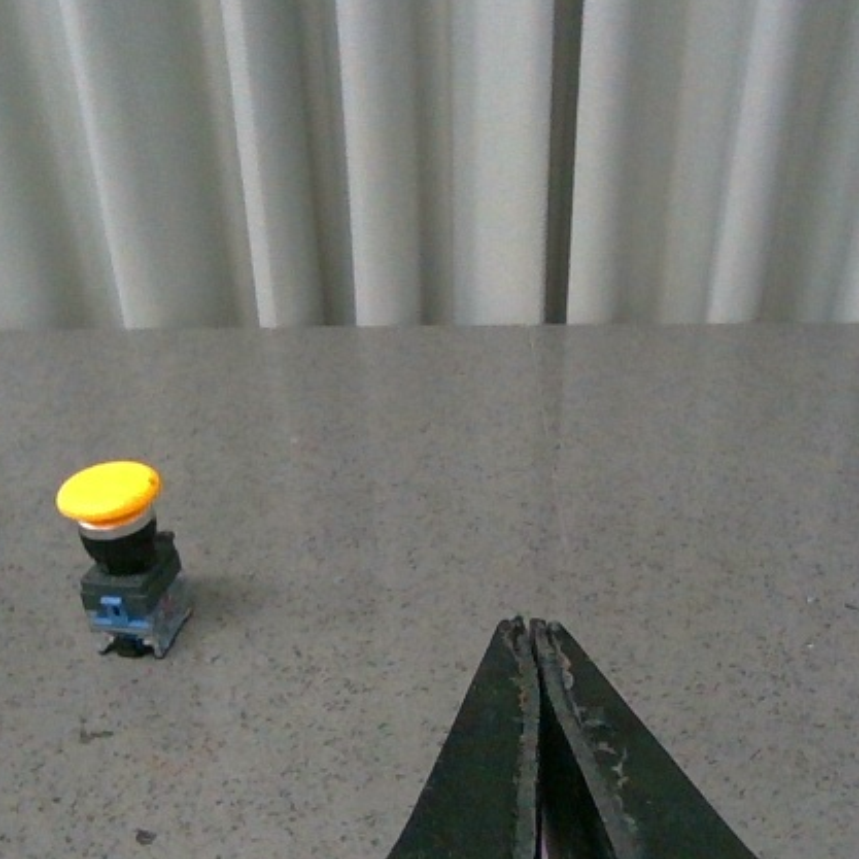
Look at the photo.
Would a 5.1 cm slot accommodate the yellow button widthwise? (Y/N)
Y
